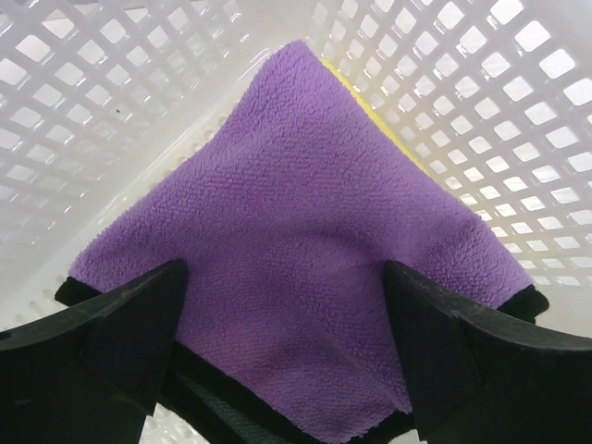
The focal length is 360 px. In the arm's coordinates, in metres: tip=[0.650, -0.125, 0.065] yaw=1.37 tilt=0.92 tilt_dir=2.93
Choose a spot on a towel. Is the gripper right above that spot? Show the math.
Towel: at (287, 216)
Spot straight below the gripper: (284, 266)
Error right in the image ≈ 0.002 m
Error up in the image ≈ 0.020 m
Image right, in the arm's axes = (cos(yaw), sin(yaw)) = (cos(1.37), sin(1.37)) = (0.199, 0.980)
Image up, in the arm's axes = (-sin(yaw), cos(yaw)) = (-0.980, 0.199)
Move = error right * image right + error up * image up = 0.002 * (0.199, 0.980) + 0.020 * (-0.980, 0.199) = (-0.019, 0.006) m
New position = tip + move = (0.650, -0.125) + (-0.019, 0.006) = (0.631, -0.119) m
Distance to move = sqrt((-0.019)^2 + 0.006^2) = 0.01992 m
Lined up (within 0.02 m)? 0.01992 < 0.02, so yes
